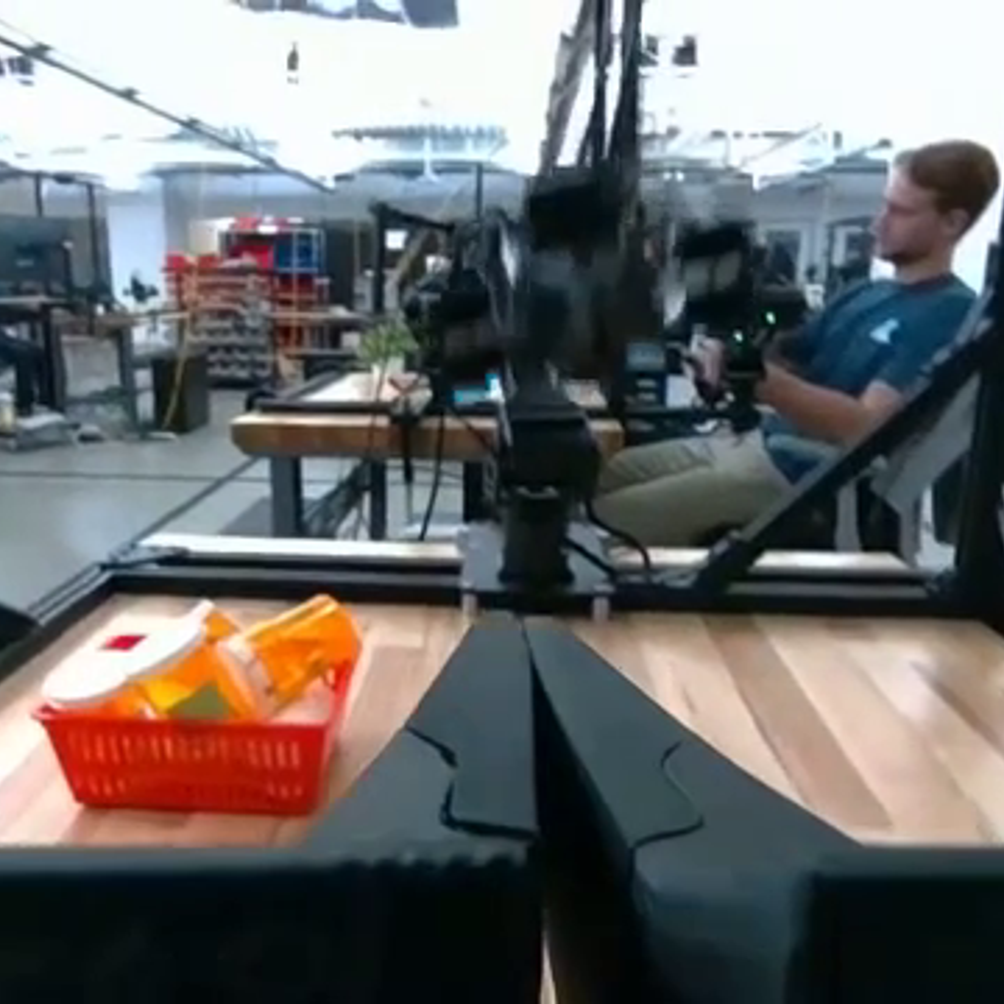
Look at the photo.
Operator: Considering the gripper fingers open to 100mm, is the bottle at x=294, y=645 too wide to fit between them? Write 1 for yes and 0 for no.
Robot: 0
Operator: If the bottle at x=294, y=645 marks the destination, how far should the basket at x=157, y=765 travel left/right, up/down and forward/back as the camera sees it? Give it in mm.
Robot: right: 63mm, up: 55mm, forward: 37mm
